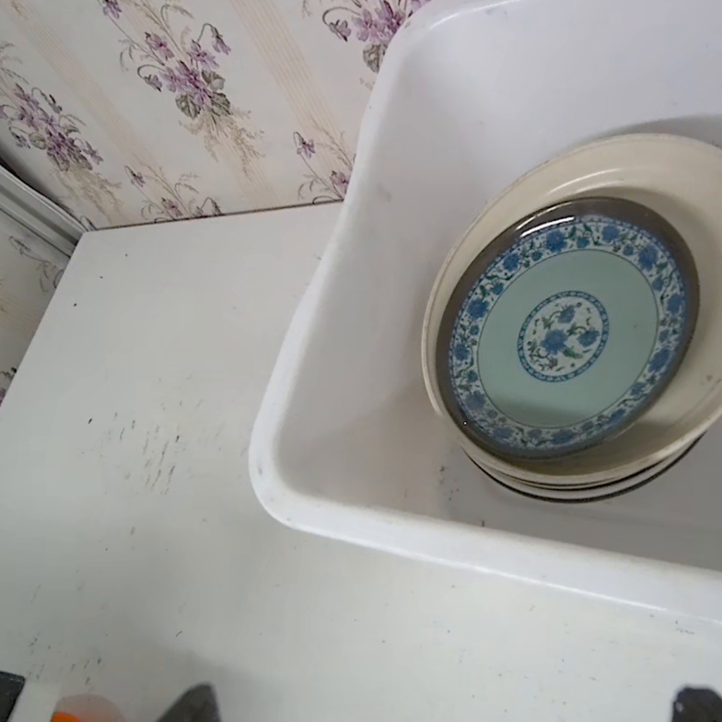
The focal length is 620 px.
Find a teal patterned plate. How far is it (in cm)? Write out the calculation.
Position in the image: (573, 307)
Edges: (465, 433), (666, 221)
Span in the image = sqrt((666 - 465)**2 + (433 - 221)**2) = 292 px
Actual span ~ 15.2 cm
Distance from the camera = focal length * actual span / span in the image = 620 * 15.2 / 292 = 32.3 cm
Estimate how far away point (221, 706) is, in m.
0.413
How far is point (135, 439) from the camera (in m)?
0.563
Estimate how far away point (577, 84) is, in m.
0.397
